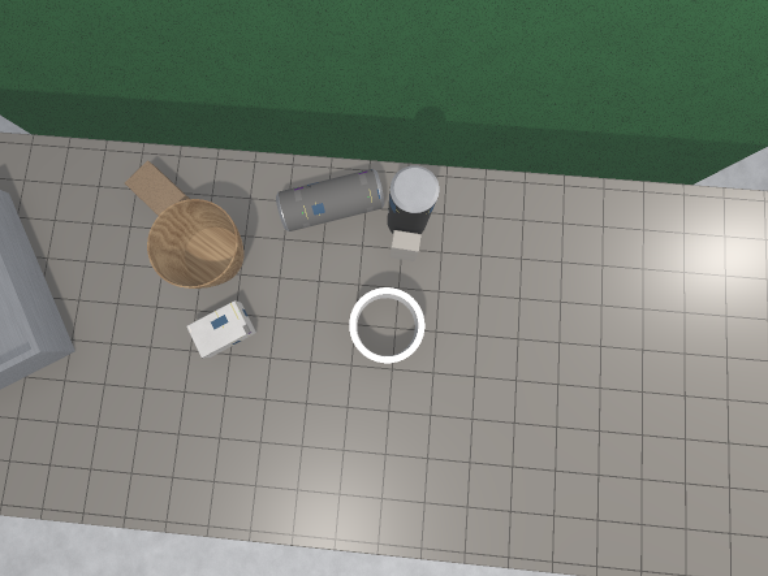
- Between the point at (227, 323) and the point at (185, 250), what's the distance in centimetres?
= 12
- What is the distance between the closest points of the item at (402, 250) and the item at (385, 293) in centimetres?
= 5
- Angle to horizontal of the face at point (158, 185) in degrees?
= 0
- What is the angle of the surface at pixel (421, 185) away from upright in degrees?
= 90
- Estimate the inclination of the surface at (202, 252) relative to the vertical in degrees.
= 90
